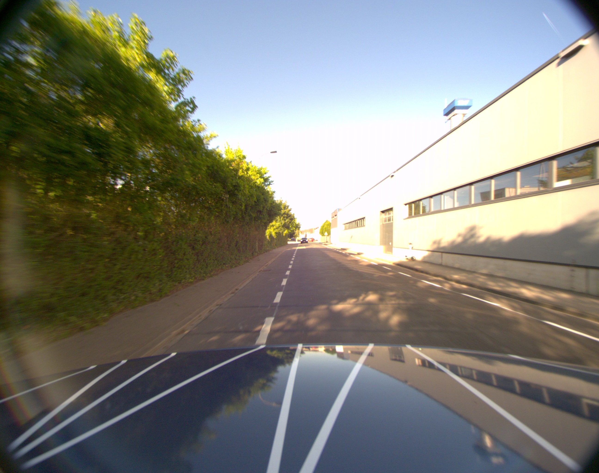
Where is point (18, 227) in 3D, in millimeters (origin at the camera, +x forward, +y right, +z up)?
(2825, -3793, 153)

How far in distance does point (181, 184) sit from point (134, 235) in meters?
1.60

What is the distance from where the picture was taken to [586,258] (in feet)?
19.3

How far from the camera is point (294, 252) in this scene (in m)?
22.6

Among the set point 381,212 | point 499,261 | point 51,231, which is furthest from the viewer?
point 381,212

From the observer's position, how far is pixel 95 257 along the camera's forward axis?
3706 mm

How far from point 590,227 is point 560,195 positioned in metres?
1.22

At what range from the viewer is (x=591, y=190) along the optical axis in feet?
18.9

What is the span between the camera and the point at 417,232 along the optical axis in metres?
14.5

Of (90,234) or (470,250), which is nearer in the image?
(90,234)

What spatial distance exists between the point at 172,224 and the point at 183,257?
118cm

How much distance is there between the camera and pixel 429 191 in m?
13.1

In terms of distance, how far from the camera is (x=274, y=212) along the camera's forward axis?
14892mm

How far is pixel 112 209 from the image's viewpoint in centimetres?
409

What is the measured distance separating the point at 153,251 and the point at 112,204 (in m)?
1.52

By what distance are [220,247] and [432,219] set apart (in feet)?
40.2

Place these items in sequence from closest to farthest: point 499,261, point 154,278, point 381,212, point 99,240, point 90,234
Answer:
point 90,234 < point 99,240 < point 154,278 < point 499,261 < point 381,212

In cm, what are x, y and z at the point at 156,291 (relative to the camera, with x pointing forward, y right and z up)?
(551, -377, -137)

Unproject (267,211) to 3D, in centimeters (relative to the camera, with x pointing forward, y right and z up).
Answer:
(1415, -225, 183)

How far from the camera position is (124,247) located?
429 cm

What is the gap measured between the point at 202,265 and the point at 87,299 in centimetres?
465

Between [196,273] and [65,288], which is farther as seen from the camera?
[196,273]
